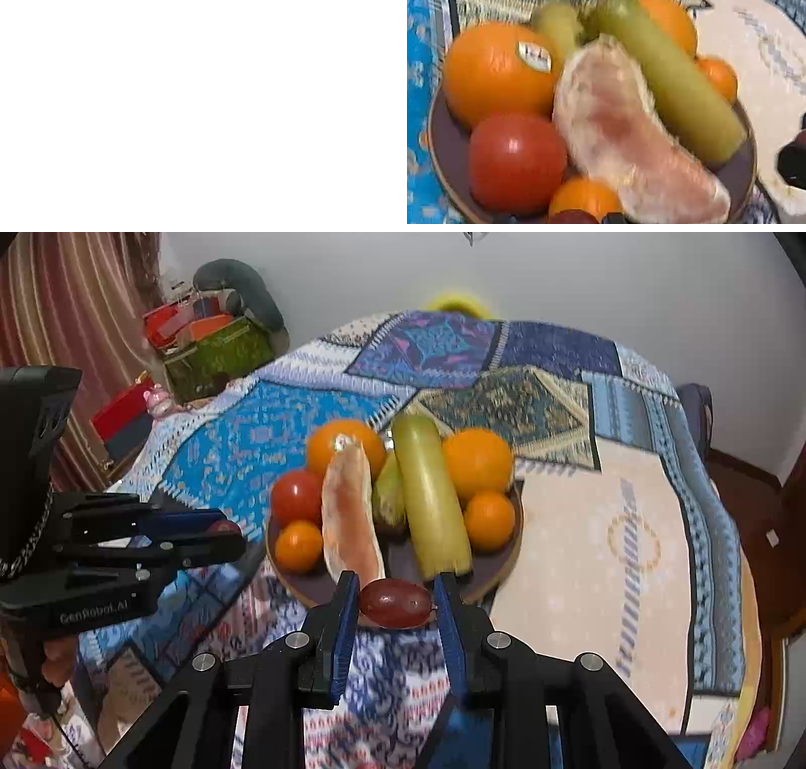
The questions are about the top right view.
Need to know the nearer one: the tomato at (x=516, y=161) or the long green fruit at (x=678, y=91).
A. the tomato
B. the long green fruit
A.
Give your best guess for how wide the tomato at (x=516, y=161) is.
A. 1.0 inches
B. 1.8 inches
B.
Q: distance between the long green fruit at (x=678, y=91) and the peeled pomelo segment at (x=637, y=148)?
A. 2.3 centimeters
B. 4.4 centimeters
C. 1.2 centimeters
B.
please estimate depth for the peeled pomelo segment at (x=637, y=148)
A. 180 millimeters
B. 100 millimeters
A.
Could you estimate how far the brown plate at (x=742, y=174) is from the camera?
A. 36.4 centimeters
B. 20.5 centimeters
B.
